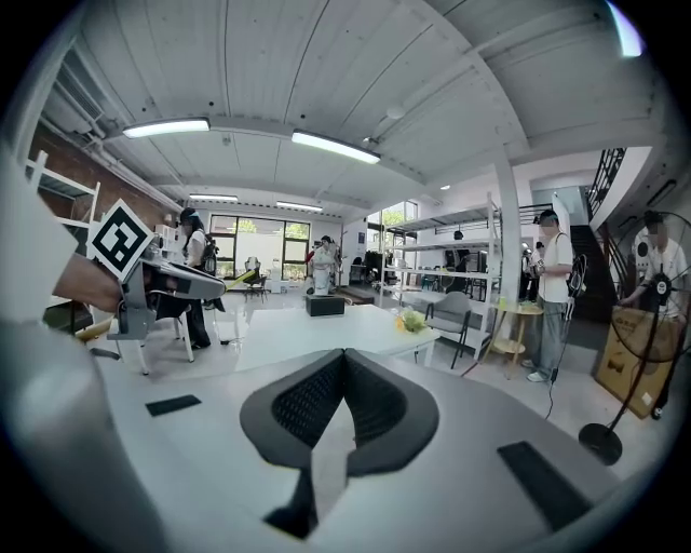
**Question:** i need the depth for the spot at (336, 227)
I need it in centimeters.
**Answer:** Roughly 624.5 cm from the viewpoint.

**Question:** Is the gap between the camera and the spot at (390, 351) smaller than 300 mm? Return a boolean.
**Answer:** false

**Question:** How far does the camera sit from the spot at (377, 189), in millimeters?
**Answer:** Maybe 3696 mm.

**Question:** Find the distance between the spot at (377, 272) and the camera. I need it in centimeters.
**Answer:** Its depth is about 683.4 cm.

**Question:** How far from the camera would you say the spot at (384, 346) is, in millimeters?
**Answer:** Its depth is about 576 mm.

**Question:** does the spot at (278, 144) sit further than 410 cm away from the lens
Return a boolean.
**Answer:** false

